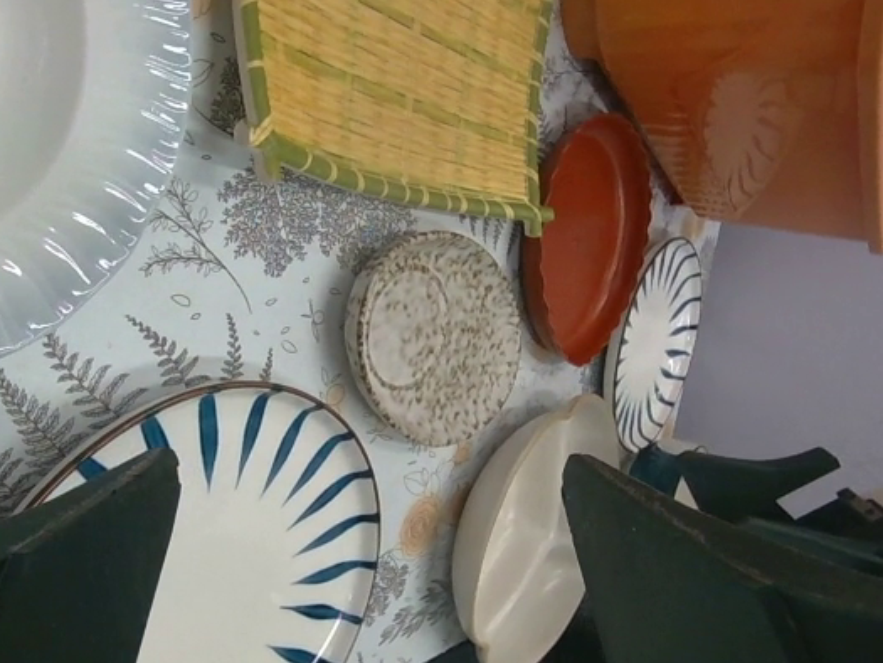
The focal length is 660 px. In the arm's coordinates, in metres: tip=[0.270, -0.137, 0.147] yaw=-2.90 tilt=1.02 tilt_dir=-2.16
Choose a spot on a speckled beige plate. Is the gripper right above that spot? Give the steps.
Speckled beige plate: pixel (431, 330)
Going straight down, the gripper lands at: (90, 375)
Error right in the image ≈ 0.188 m
Error up in the image ≈ -0.010 m (measured parallel to the ground, though from here the point appears above the landing spot)
Image right, in the arm's axes = (cos(yaw), sin(yaw)) = (cos(-2.90), sin(-2.90)) = (-0.971, -0.239)
Image up, in the arm's axes = (-sin(yaw), cos(yaw)) = (0.239, -0.971)
Move = error right × image right + error up × image up = 0.188 × (-0.971, -0.239) + (-0.010) × (0.239, -0.971) = (-0.185, -0.035) m
New position = tip + move = (0.270, -0.137) + (-0.185, -0.035) = (0.085, -0.172) m
Length of the move = √((-0.185)² + (-0.035)²) = 0.188 m
Lined up (within 0.02 m)? 0.188 ≥ 0.02, so no
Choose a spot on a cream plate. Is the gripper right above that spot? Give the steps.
Cream plate: pixel (21, 103)
Going straight down, the gripper lands at: (90, 375)
Error right in the image ≈ -0.022 m
Error up in the image ≈ 0.084 m
Image right, in the arm's axes = (cos(yaw), sin(yaw)) = (cos(-2.90), sin(-2.90)) = (-0.971, -0.239)
Image up, in the arm's axes = (-sin(yaw), cos(yaw)) = (0.239, -0.971)
Move = error right × image right + error up × image up = -0.022 × (-0.971, -0.239) + 0.084 × (0.239, -0.971) = (0.041, -0.076) m
New position = tip + move = (0.270, -0.137) + (0.041, -0.076) = (0.311, -0.213) m
Length of the move = √(0.041² + (-0.076)²) = 0.086 m
Lined up (within 0.02 m)? 0.086 ≥ 0.02, so no
